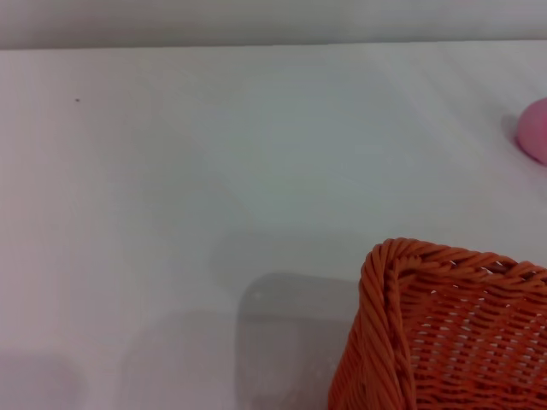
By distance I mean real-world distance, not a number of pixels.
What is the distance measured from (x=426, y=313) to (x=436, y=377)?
0.159 ft

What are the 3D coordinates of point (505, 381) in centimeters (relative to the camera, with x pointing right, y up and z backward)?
(14.2, -10.4, -31.3)

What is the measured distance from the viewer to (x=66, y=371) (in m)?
0.28

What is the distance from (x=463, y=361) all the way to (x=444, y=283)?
0.206 feet

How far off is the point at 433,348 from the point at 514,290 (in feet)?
0.19

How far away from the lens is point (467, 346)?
0.30m

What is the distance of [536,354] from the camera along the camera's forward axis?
0.30 metres

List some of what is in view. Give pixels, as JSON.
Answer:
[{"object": "peach", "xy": [537, 131]}]

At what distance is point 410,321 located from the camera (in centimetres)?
29.4

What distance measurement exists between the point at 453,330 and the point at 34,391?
0.23 m

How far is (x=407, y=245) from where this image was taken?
0.26m

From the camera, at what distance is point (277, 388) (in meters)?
0.30

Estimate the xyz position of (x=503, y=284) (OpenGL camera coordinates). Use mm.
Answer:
(122, -40, -272)

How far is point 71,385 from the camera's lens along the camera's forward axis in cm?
27.8

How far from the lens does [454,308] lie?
0.29 meters
